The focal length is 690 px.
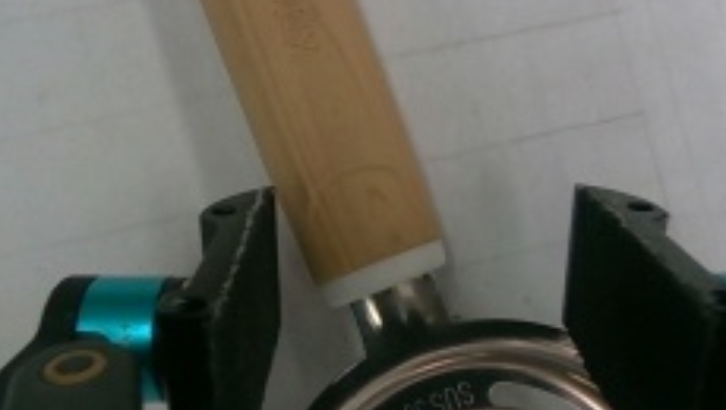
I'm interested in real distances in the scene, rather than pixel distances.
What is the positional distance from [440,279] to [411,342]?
0.018m

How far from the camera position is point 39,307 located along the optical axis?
4.38 inches

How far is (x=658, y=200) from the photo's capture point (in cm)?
12.3

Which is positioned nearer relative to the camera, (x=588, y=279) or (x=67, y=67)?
(x=588, y=279)

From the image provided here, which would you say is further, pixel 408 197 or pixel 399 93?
pixel 399 93

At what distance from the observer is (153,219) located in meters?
0.114

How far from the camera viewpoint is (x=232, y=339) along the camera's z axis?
0.235 feet

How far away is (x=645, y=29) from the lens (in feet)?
0.413

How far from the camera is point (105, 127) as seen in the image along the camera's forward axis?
0.115m

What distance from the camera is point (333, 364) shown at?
11.5cm

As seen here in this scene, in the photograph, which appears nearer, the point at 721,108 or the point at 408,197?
the point at 408,197

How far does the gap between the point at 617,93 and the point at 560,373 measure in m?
0.052

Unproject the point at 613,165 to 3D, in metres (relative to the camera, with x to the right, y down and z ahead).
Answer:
(0.045, -0.007, 0.123)

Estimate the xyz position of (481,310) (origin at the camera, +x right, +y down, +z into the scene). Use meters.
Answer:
(0.020, 0.018, 0.118)

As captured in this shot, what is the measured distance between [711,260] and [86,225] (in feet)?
0.358

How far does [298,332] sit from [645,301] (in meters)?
0.059

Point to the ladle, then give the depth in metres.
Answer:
(427,357), 0.103 metres

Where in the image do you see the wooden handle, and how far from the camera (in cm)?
[301, 39], 10.2 cm

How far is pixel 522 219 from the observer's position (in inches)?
4.74
